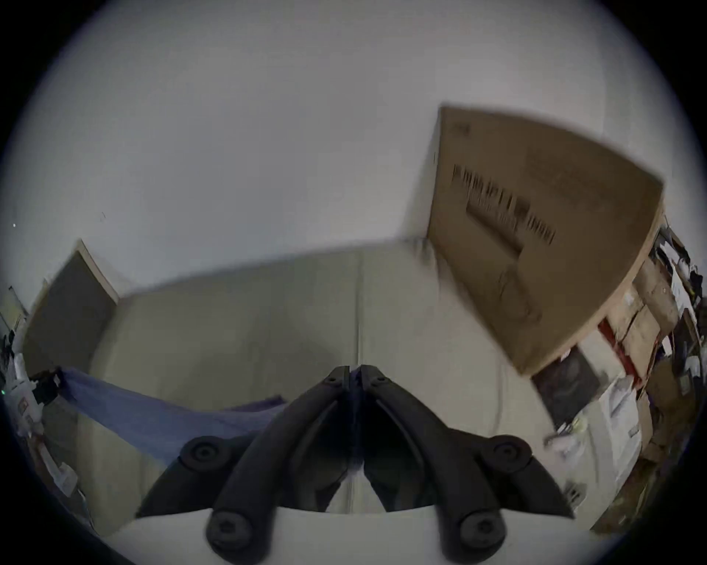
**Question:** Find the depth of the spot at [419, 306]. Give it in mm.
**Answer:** 472 millimetres

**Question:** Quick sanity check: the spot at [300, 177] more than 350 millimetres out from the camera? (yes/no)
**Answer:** yes

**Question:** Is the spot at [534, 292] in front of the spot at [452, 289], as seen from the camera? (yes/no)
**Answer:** yes

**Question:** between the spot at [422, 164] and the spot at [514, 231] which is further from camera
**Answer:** the spot at [422, 164]

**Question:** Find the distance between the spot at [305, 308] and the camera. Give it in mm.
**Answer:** 476 millimetres

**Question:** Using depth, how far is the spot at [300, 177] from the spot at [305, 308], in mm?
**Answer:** 360 millimetres

